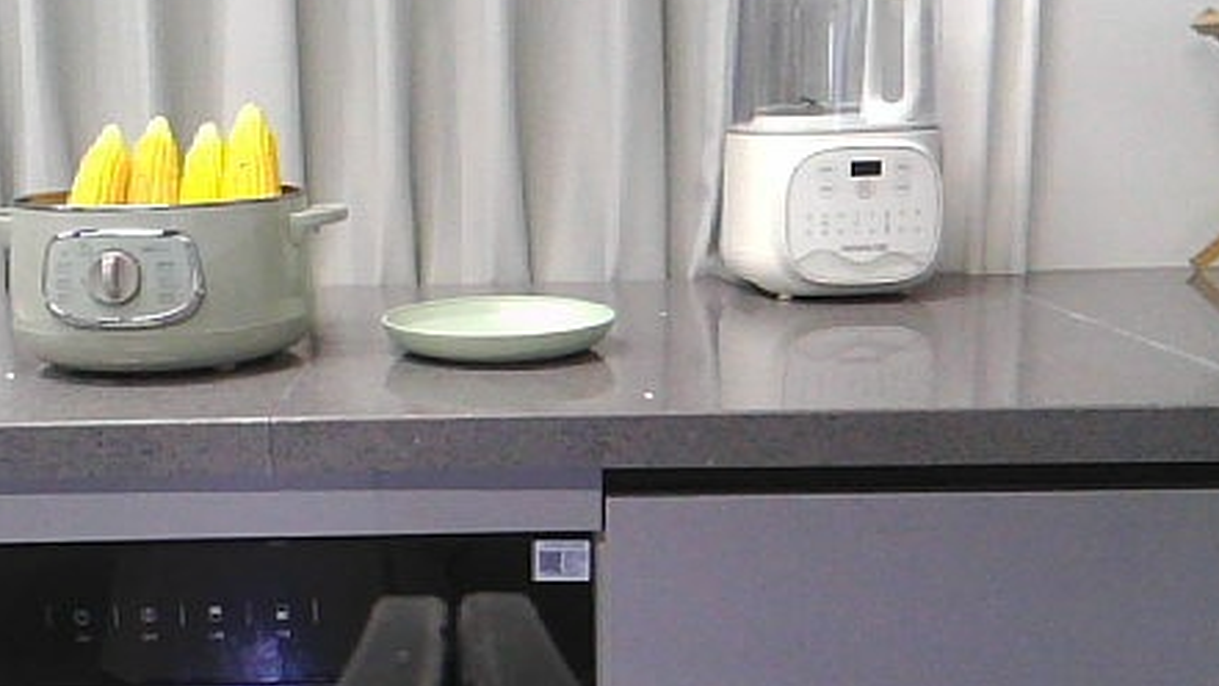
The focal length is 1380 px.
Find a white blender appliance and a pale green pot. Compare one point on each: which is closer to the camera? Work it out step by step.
White blender appliance: pixel (833, 120), depth ~ 133.5 cm
Pale green pot: pixel (153, 280), depth ~ 100.8 cm
Compare the depths: 100.8 < 133.5
Closer: pale green pot
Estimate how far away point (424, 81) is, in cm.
150.5
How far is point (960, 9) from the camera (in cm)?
146.6
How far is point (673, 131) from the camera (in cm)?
151.5
